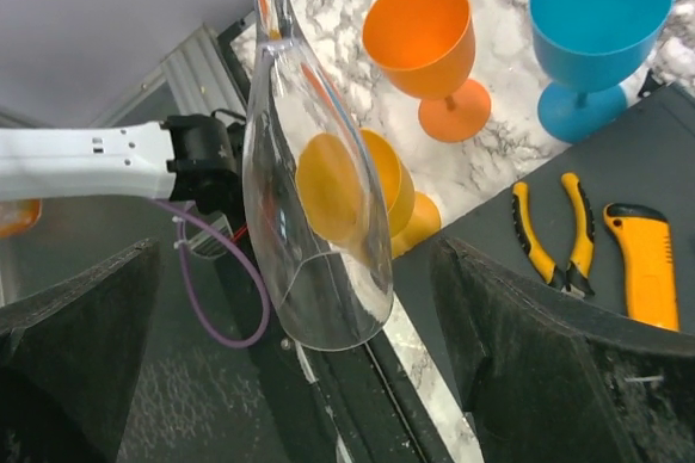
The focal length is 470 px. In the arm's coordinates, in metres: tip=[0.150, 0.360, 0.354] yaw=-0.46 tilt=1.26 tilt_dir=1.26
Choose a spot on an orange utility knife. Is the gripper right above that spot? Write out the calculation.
Orange utility knife: pixel (635, 255)
Going straight down, the gripper lands at: (319, 256)
Error right in the picture ~ 0.136 m
Error up in the picture ~ 0.034 m
Picture right, in the arm's axes = (cos(yaw), sin(yaw)) = (cos(-0.46), sin(-0.46)) = (0.896, -0.444)
Picture up, in the arm's axes = (-sin(yaw), cos(yaw)) = (0.444, 0.896)
Move = error right * picture right + error up * picture up = 0.136 * (0.896, -0.444) + 0.034 * (0.444, 0.896) = (0.137, -0.030) m
Goal = tip + move = (0.150, 0.360) + (0.137, -0.030) = (0.287, 0.330) m
Length of the move = sqrt(0.137**2 + (-0.030)**2) = 0.140 m
Lined up (within 0.02 m)? 0.140 >= 0.02, so no
